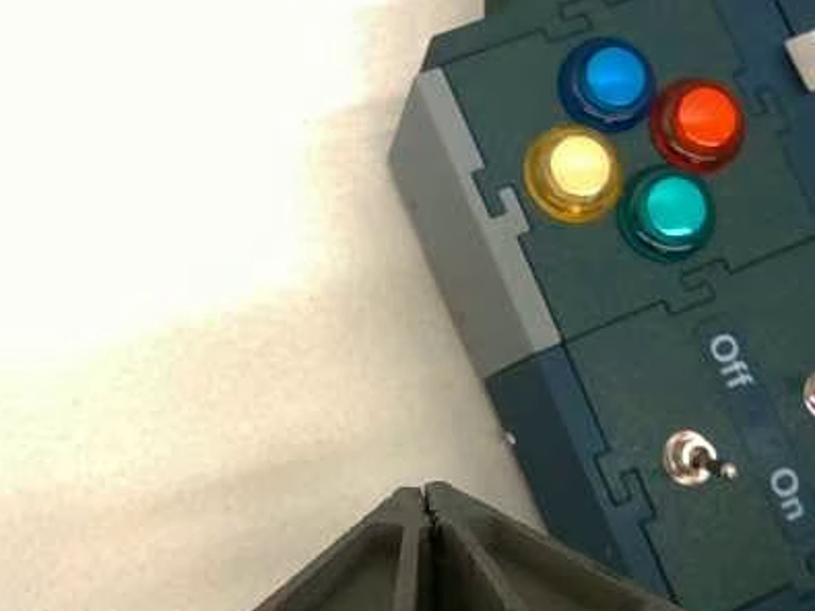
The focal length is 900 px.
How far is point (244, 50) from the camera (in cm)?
38.1
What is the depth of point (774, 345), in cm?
29.4
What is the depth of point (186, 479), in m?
0.356
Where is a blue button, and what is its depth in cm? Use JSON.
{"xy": [603, 77], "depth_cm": 29.2}
